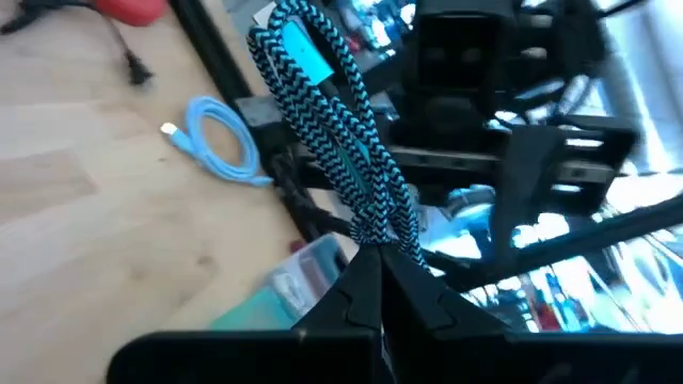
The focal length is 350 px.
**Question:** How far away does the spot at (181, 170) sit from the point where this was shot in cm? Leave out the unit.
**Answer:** 43.8

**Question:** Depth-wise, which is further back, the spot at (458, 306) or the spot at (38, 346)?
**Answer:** spot at (38, 346)

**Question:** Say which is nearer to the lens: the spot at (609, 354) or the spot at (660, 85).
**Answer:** spot at (609, 354)

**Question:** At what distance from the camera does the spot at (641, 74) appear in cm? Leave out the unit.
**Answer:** 332.5

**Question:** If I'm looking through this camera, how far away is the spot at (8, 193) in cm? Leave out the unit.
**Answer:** 26.8

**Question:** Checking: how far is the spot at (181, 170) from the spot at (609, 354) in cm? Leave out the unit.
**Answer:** 46.8

